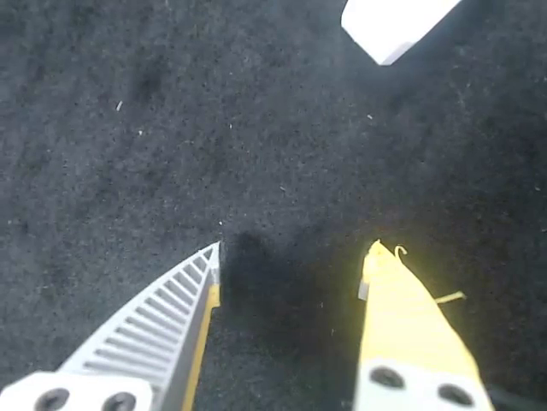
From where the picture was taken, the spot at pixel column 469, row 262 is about twelve centimetres away.
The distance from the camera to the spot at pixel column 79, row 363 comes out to eight centimetres.
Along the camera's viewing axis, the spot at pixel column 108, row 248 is thirteen centimetres out.
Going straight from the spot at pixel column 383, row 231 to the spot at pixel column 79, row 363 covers nine centimetres.
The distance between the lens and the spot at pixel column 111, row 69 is twelve centimetres.
